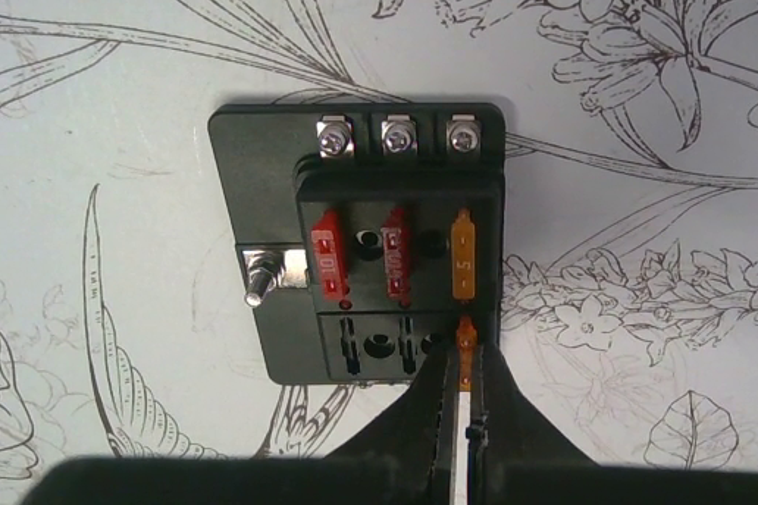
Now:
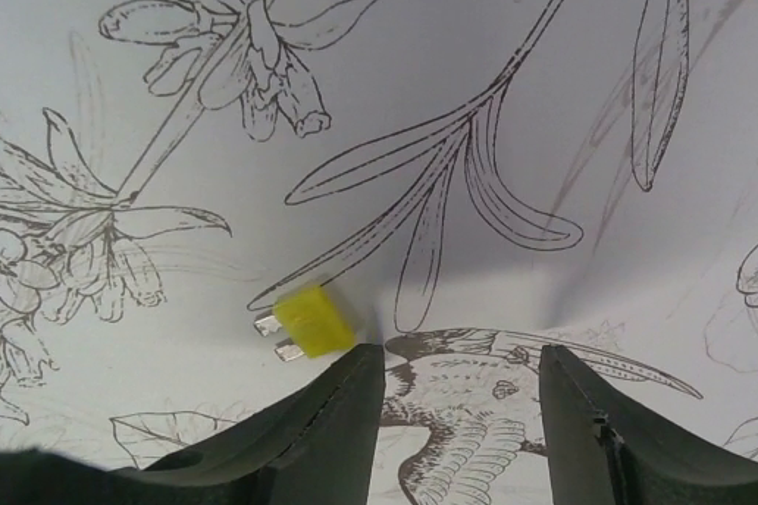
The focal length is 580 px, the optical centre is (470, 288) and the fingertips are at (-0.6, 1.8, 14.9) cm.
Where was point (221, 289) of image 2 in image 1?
out of view
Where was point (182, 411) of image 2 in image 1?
[724, 410]
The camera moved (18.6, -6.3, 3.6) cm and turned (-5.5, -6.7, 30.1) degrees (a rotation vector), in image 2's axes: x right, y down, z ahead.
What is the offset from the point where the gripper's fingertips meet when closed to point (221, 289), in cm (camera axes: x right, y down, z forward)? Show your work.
Same point in image 1: out of view, so can't triangulate
Depth by eye ≈ 13.0 cm
Right of the camera = (x - centre x) · depth / focal length = (221 - 470) · 13.0 / 580 = -5.6 cm
Down from the camera = (y - centre y) · depth / focal length = (289 - 288) · 13.0 / 580 = 0.0 cm
Offset = (right, down, depth) - fingertips = (-5.6, 0.0, 13.0) - (-0.6, 1.8, 14.9) = (-5.0, -1.8, -1.9) cm
Between the fingers? no
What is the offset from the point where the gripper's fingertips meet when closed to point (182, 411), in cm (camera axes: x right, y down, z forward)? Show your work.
Same point in image 1: (724, 410)
Lens distortion: small
Corrected for the turn = (724, 410) rotated by (5.5, 6.7, -30.1) degrees = (820, 192)
Parallax in x = 820 - 182 = 638 px
Pixels from centre = 820 - 470 = 350 px
Depth = (focal length · move right - pixels from centre · move ahead) / parallax = (580 · 18.6 - 350 · 3.6) / 638 = (10788 - 1260) / 638 = 9528 / 638 = 14.9 cm
Right of the camera = (x - centre x) · depth / focal length = (182 - 470) · 14.9 / 580 = -7.4 cm
Down from the camera = (y - centre y) · depth / focal length = (411 - 288) · 14.9 / 580 = 3.2 cm
Offset = (right, down, depth) - fingertips = (-7.4, 3.2, 14.9) - (-0.6, 1.8, 14.9) = (-6.8, 1.4, 0.0) cm
Between the fingers? no
